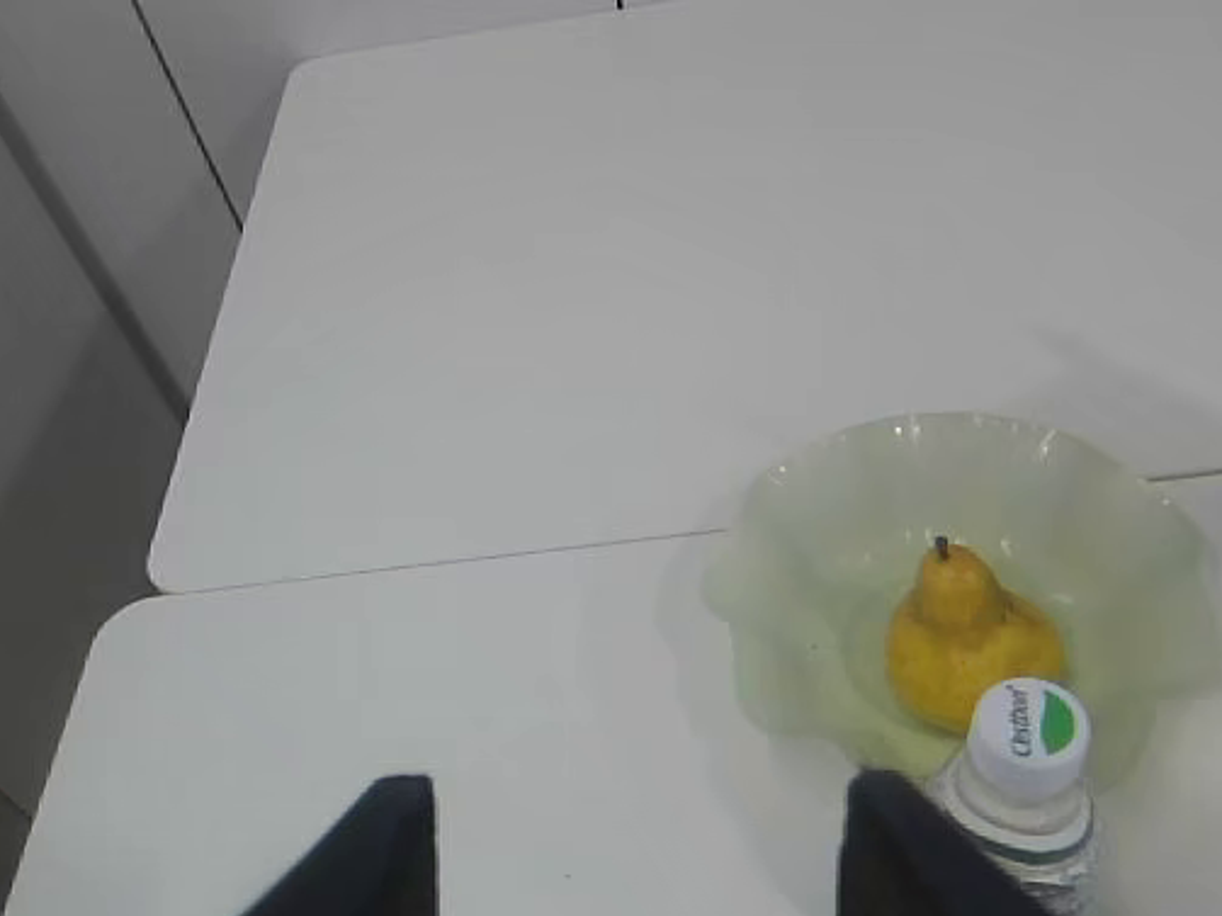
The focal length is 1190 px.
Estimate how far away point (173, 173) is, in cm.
114.2
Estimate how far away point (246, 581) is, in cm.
67.0
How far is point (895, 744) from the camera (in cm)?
53.6
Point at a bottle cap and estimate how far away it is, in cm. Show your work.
Position in the image: (1031, 730)
Endpoints: (1013, 799), (1043, 681)
Span in pixels = √((1043 − 1013)² + (799 − 681)²) = 122 px
Actual span ≈ 3.5 cm
Depth = focal length × actual span / span in pixels = 1190 × 3.5 / 122 = 34.1 cm
